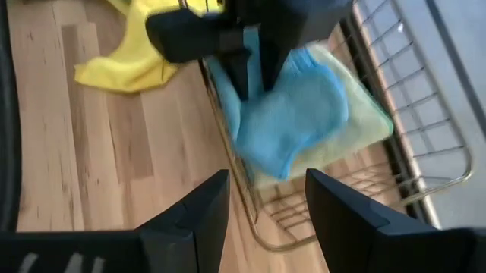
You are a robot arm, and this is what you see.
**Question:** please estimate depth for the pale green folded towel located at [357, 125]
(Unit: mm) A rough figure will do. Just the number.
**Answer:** 292

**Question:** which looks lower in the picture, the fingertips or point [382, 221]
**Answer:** point [382, 221]

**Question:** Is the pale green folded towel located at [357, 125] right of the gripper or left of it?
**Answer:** right

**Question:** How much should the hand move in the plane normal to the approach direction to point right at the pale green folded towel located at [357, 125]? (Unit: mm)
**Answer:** 119 right, then 34 down

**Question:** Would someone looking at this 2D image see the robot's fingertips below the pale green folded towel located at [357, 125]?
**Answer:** yes

